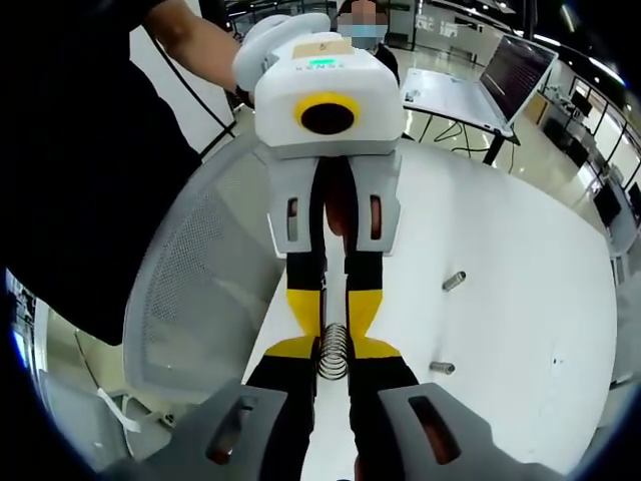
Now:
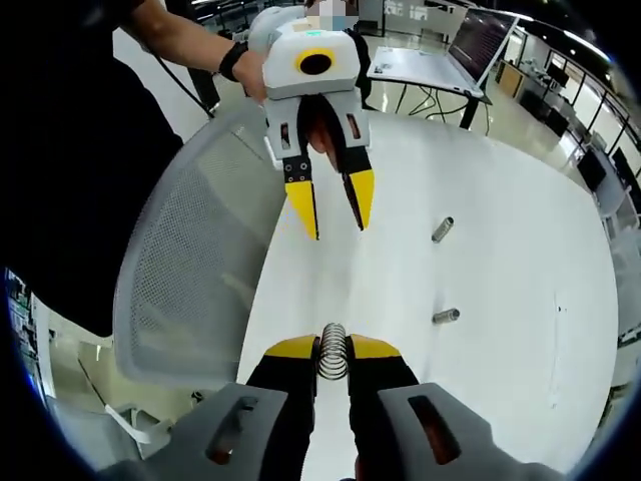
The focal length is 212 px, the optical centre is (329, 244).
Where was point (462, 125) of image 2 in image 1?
[486, 160]
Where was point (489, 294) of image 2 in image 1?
[486, 344]
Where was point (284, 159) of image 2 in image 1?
moved
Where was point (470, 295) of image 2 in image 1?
[468, 343]
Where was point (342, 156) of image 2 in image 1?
moved
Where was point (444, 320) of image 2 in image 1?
[440, 370]
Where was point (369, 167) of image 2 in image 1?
moved
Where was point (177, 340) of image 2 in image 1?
[185, 352]
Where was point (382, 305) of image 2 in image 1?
hidden
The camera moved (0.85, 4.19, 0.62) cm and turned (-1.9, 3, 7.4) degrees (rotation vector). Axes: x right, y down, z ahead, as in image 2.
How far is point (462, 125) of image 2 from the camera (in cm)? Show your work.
In image 1: (486, 160)
Lens distortion: too large to triangulate
Depth by eye ≈ 53.2 cm
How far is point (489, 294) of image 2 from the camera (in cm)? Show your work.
In image 1: (486, 344)
Lens distortion: too large to triangulate
Depth by eye ≈ 26.0 cm
